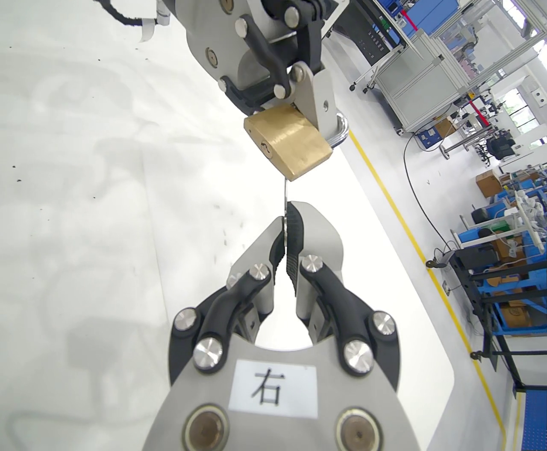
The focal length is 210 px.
### Let's figure out how wide the brass padlock is.
about 33 mm

